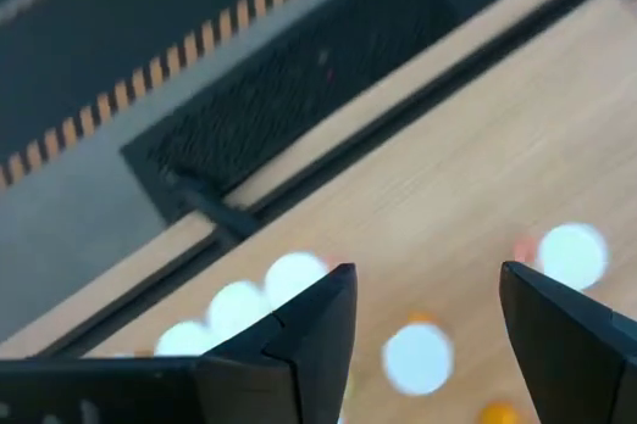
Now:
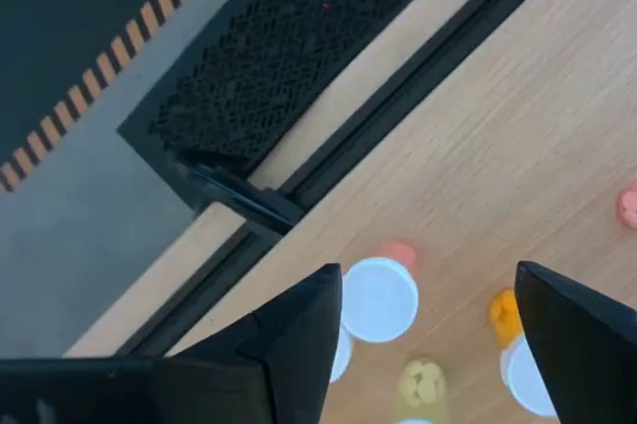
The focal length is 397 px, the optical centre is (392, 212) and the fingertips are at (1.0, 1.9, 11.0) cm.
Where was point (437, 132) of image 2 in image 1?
[379, 177]
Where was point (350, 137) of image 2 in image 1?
[313, 174]
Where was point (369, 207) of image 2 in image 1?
[314, 229]
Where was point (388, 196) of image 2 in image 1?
[331, 223]
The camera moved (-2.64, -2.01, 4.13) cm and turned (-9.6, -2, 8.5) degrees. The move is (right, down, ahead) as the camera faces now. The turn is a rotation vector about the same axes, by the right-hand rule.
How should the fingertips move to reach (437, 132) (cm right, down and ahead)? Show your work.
In image 1: (379, 177)
Lens distortion: small
With the camera's turn undone = (379, 177) rotated by (9.6, 2, -8.5) degrees = (382, 110)
Shift in x = 382 - 437 = -55 px
Pixels from centre = 382 - 392 = -10 px
Depth = (focal length · move right - pixels from centre · move ahead) / shift = (397 · (-2.64) - (-10) · 4.13) / (-55) = (-1048.08 - (-41.3)) / (-55) = -1006.78 / (-55) = 18.3 cm
Right of the camera = (x - centre x) · depth / focal length = (437 - 392) · 18.3 / 397 = 2.1 cm
Down from the camera = (y - centre y) · depth / focal length = (132 - 212) · 18.3 / 397 = -3.7 cm
Offset = (right, down, depth) - fingertips = (2.1, -3.7, 18.3) - (1.0, 1.9, 11.0) = (1.1, -5.6, 7.3) cm
Would closing now pinch that exact spot? no
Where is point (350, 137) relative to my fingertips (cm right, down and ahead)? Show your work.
In image 1: (313, 174)
Lens distortion: small
With the camera's turn undone = (313, 174) rotated by (9.6, 2, -8.5) degrees = (315, 117)
Shift in x = 315 - 350 = -35 px
Pixels from centre = 315 - 392 = -77 px
Depth = (focal length · move right - pixels from centre · move ahead) / shift = (397 · (-2.64) - (-77) · 4.13) / (-35) = (-1048.08 - (-318.01)) / (-35) = -730.07 / (-35) = 20.9 cm
Right of the camera = (x - centre x) · depth / focal length = (350 - 392) · 20.9 / 397 = -2.2 cm
Down from the camera = (y - centre y) · depth / focal length = (137 - 212) · 20.9 / 397 = -3.9 cm
Offset = (right, down, depth) - fingertips = (-2.2, -3.9, 20.9) - (1.0, 1.9, 11.0) = (-3.2, -5.8, 9.9) cm
Would closing now pinch that exact spot? no
